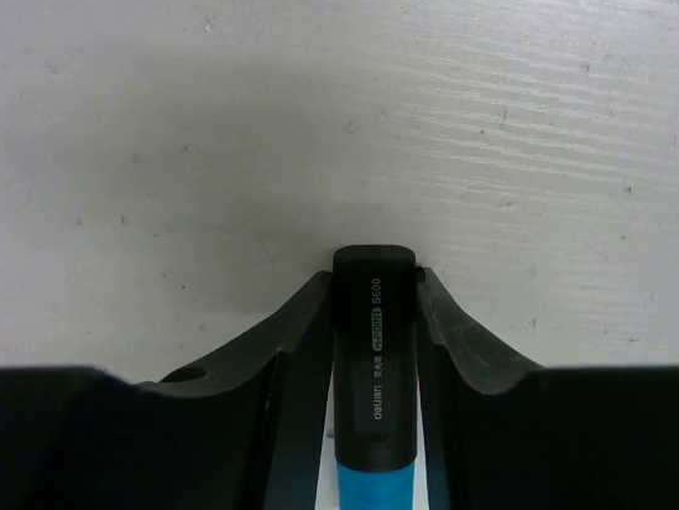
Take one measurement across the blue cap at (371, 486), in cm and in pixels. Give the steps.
Actual span ≈ 2.3 cm
Edge pixels: (339, 486), (412, 486)
Span in pixels = 412 − 339 = 73 px
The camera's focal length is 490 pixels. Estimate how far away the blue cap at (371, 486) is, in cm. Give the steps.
Distance from the camera = focal length × actual span / span in pixels = 490 × 2.3 / 73 = 15.4 cm
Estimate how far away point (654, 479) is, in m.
0.029
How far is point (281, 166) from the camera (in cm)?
13.9
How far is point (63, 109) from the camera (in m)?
0.132
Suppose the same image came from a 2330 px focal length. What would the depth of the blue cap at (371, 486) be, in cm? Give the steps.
Distance from the camera = focal length × actual span / span in pixels = 2330 × 2.3 / 73 = 73.4 cm
